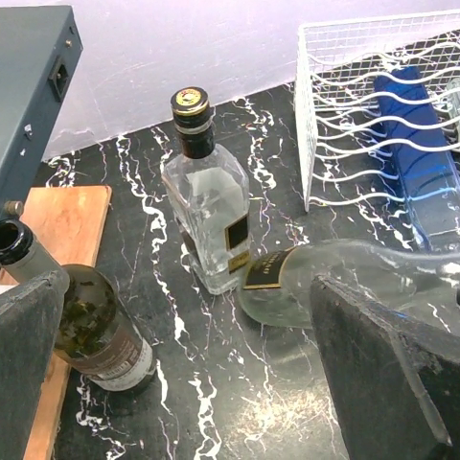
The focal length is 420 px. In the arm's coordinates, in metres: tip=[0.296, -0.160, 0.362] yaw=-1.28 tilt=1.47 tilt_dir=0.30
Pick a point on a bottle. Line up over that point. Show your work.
Bottle: at (205, 177)
Spot straight below the gripper: (231, 434)
Offset right in the picture: about -0.003 m
Offset up in the picture: about 0.171 m
Picture right, in the arm's axes = (cos(yaw), sin(yaw)) = (cos(-1.28), sin(-1.28)) = (0.287, -0.958)
Picture up, in the arm's axes = (-sin(yaw), cos(yaw)) = (0.958, 0.287)
Move = offset right * picture right + offset up * picture up = -0.003 * (0.287, -0.958) + 0.171 * (0.958, 0.287) = (0.163, 0.052) m
New position = tip + move = (0.296, -0.160) + (0.163, 0.052) = (0.459, -0.108) m
Length of the move = sqrt(0.163^2 + 0.052^2) = 0.171 m
Lined up before moving (within 0.02 m)? 0.171 >= 0.02, so no
